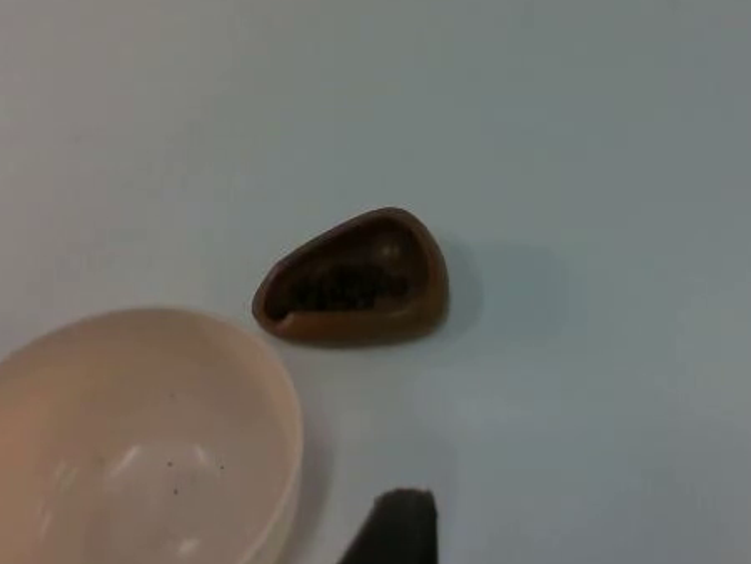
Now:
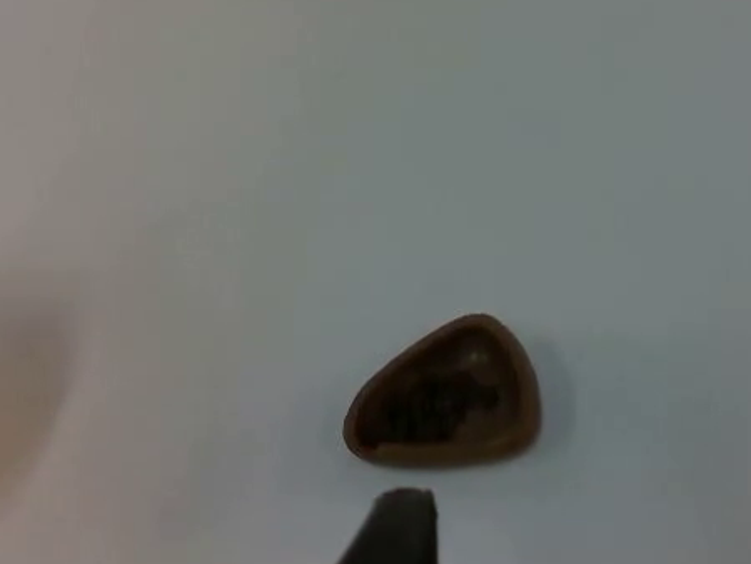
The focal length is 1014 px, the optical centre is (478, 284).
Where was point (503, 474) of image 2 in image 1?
[408, 354]
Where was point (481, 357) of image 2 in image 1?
[393, 252]
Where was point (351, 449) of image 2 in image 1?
[259, 323]
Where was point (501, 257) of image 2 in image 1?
[417, 174]
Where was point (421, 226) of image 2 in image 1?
[341, 145]
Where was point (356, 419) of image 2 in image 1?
[265, 298]
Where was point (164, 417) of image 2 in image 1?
[67, 300]
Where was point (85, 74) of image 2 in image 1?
[15, 8]
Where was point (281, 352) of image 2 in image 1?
[192, 247]
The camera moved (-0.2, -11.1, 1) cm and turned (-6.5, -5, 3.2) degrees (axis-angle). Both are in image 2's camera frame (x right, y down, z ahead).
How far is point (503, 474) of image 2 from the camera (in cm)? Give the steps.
Match in image 1: (408, 354)
Lens distortion: small
With the camera's turn undone = (408, 354) rotated by (6.5, 5, -3.2) degrees = (497, 240)
Parallax in y = 240 - 474 = -234 px
Pixels from centre = 240 - 284 = -44 px
Depth = (focal length × move down - pixels from centre × move ahead) / parallax = (1014 × (-11.1) - (-44) × 1) / (-234) = (-11255.4 - (-44)) / (-234) = -11211.4 / (-234) = 47.9 cm
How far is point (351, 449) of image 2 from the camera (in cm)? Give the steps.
Match in image 1: (259, 323)
Lens distortion: small
With the camera's turn undone = (259, 323) rotated by (6.5, 5, -3.2) degrees = (349, 218)
Parallax in y = 218 - 449 = -231 px
Pixels from centre = 218 - 284 = -66 px
Depth = (focal length × move down - pixels from centre × move ahead) / parallax = (1014 × (-11.1) - (-66) × 1) / (-231) = (-11255.4 - (-66)) / (-231) = -11189.4 / (-231) = 48.4 cm
